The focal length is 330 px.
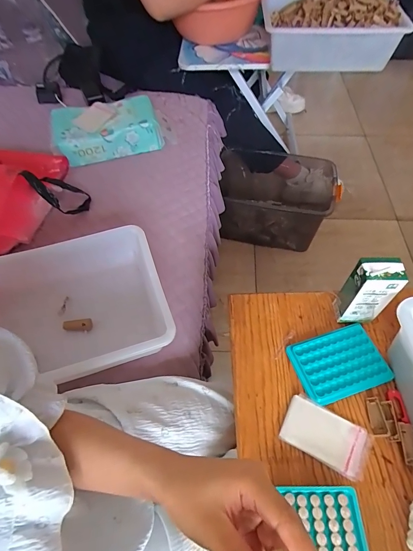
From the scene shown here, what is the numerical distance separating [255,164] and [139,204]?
2.368 ft

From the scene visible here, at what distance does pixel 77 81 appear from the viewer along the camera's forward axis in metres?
1.049

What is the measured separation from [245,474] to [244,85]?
1.285 m

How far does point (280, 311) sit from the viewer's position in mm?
556

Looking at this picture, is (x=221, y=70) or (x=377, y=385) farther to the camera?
(x=221, y=70)

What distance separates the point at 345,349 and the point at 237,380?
17.3 cm

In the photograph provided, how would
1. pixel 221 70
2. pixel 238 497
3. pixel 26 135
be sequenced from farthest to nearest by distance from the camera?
pixel 221 70 → pixel 26 135 → pixel 238 497

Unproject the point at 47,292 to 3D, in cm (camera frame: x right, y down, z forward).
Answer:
(-29.9, 3.1, 61.8)

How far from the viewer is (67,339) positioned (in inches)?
24.18

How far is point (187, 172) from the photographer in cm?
88.2

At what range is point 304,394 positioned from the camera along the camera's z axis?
474mm

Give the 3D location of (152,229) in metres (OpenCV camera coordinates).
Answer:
(-0.123, -0.105, 0.745)

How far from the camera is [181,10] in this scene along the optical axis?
1.035 metres

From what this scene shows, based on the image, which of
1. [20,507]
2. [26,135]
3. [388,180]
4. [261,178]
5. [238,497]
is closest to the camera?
[238,497]

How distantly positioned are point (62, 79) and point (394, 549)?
1.356 meters

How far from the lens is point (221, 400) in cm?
55.3

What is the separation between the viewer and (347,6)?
3.289 ft

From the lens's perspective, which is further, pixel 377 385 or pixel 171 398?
pixel 171 398

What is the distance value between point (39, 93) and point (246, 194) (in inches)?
33.18

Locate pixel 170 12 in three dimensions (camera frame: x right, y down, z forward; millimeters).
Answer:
(-115, -838, 1045)

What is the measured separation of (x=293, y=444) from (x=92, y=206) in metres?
0.641

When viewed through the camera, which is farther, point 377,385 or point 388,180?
point 388,180

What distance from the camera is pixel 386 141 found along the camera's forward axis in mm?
1821
